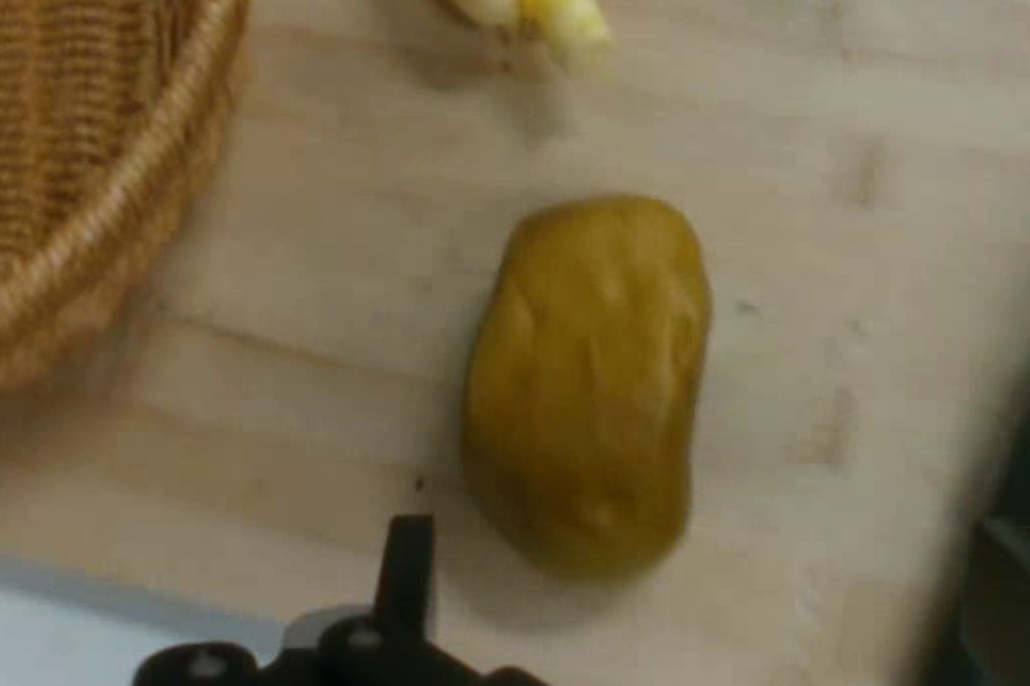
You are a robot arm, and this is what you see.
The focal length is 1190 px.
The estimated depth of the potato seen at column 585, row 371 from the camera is 259 millimetres.
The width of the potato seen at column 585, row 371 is 50 millimetres.
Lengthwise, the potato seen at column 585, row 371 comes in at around 85 millimetres.
